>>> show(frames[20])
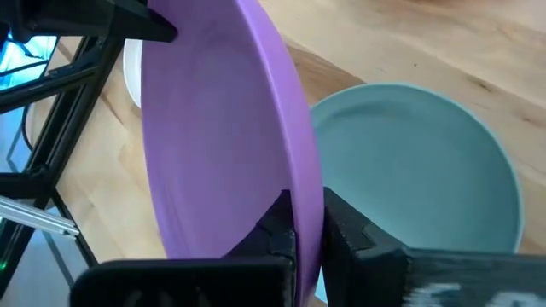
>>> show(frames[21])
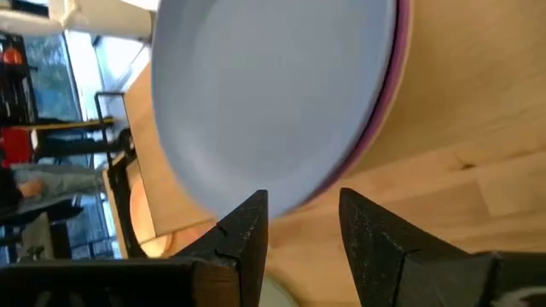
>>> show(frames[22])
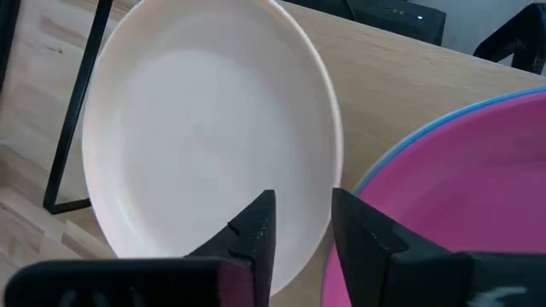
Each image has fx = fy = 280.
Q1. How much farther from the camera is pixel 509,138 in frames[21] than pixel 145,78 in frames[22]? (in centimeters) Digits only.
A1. 4

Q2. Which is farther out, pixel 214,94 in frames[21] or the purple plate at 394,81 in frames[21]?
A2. pixel 214,94 in frames[21]

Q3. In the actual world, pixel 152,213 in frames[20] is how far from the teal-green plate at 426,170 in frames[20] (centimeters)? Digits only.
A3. 32

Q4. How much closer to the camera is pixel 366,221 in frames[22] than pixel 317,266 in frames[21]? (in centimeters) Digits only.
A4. 30

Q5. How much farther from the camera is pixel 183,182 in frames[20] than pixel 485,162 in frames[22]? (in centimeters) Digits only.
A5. 5

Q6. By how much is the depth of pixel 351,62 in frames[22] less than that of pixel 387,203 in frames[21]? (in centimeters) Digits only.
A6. 14

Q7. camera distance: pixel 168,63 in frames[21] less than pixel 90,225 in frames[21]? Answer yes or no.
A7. Yes.

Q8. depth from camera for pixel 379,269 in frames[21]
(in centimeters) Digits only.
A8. 7

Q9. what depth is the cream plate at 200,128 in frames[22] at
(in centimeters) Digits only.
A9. 19

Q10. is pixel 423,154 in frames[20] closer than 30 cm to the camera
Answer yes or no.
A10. Yes.

